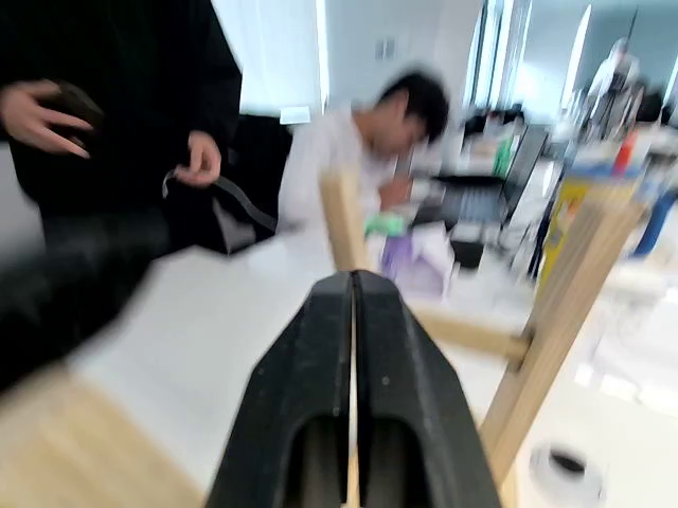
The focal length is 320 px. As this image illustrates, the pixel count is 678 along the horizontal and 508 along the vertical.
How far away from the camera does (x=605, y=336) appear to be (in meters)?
0.489

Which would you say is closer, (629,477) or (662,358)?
(629,477)

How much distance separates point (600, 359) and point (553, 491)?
24.4cm

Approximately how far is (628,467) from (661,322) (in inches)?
13.57

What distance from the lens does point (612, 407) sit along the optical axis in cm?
36.3

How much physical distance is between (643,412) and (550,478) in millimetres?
164

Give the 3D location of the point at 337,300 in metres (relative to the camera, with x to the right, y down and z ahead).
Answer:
(-0.001, 0.007, 0.074)

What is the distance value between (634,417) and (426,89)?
818 millimetres

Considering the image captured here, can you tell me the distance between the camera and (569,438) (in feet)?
1.084

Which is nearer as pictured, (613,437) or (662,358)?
(613,437)

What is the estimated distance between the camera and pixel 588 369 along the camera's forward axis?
0.424 meters

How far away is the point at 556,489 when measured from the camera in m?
0.281

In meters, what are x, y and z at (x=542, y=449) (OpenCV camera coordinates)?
(0.198, 0.179, 0.320)

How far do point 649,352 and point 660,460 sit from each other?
0.680ft

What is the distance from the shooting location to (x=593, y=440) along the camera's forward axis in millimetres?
326

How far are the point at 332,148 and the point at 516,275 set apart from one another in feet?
1.882

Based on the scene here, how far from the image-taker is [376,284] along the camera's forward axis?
0.264 ft

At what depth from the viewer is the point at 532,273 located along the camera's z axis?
555 mm

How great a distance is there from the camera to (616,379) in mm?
405

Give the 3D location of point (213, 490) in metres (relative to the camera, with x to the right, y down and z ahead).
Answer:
(-0.019, 0.032, 0.047)
